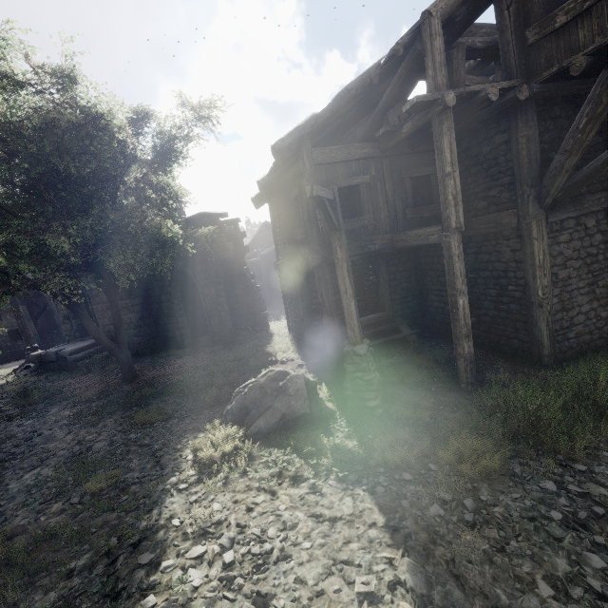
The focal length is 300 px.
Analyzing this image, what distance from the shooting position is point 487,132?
317 inches

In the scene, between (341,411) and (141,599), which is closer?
(141,599)

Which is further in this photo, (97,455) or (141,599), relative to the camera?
(97,455)

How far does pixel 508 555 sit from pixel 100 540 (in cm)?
552

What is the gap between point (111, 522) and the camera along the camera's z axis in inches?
188

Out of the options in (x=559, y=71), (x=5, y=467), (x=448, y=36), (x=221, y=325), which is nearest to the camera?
(x=559, y=71)

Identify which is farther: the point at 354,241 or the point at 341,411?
the point at 354,241

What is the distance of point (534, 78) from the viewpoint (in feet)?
22.2

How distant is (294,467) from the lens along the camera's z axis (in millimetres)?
5414

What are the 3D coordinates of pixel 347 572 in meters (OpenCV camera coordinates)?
(0.51, 3.16, 3.58)

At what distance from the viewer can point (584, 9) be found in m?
5.69

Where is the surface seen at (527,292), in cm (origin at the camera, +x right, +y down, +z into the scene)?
(575, -31, 781)

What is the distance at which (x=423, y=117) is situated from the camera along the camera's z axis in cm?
699

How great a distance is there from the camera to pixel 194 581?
364 cm

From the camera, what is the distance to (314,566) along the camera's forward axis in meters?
3.70

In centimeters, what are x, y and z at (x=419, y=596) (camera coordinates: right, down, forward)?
(124, 315, 327)

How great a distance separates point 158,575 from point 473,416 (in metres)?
5.87

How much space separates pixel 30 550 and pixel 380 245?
9.59m

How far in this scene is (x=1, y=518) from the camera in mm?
5195

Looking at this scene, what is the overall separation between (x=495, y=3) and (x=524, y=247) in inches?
222

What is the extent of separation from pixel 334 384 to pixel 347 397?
4.44 feet

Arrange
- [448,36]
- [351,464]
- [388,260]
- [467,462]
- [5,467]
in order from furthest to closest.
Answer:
[388,260] > [448,36] > [5,467] > [351,464] > [467,462]

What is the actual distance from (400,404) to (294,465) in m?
3.01
